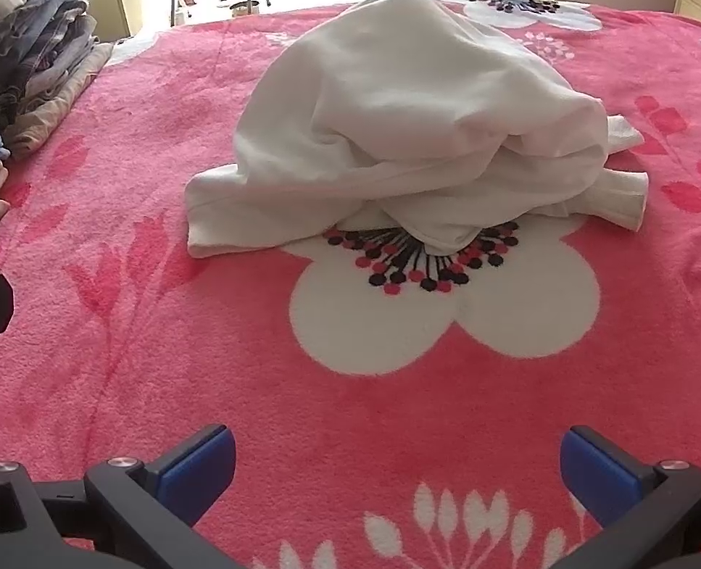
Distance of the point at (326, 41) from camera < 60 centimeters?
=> yes
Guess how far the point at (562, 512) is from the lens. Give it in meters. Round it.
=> about 0.22 meters
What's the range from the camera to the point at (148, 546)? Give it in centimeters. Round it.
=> about 7 centimeters
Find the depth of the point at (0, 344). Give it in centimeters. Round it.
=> about 33 centimeters
